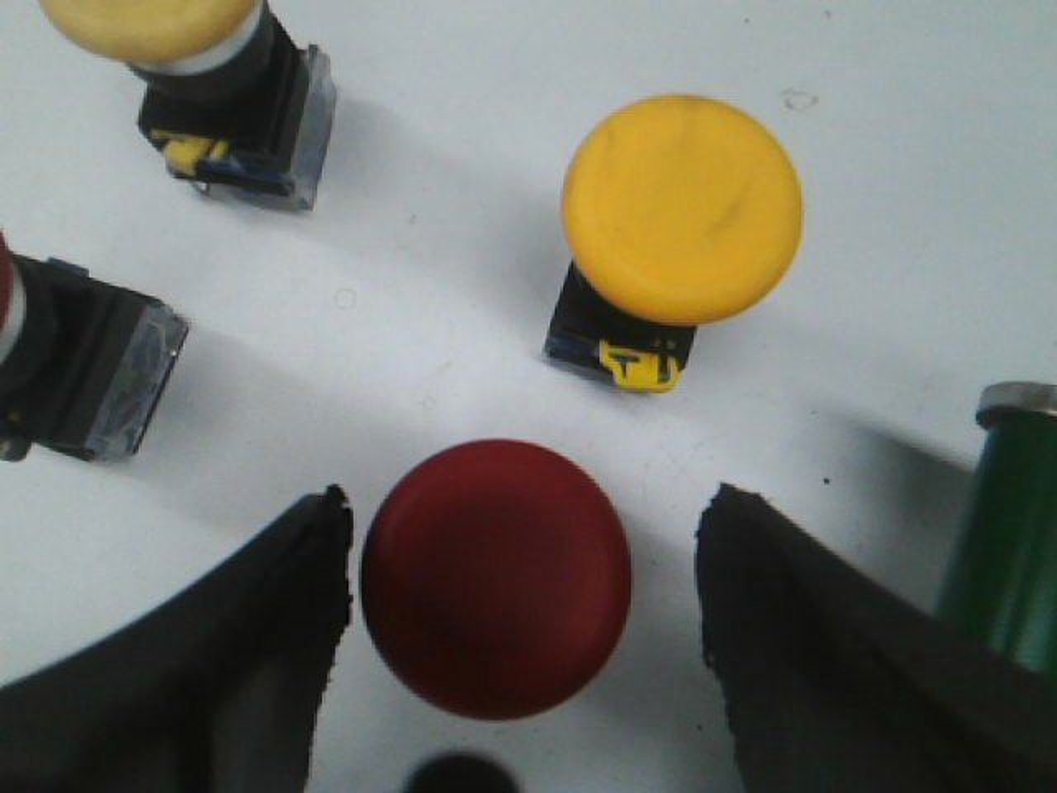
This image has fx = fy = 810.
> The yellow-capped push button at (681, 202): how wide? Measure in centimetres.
3.7 centimeters
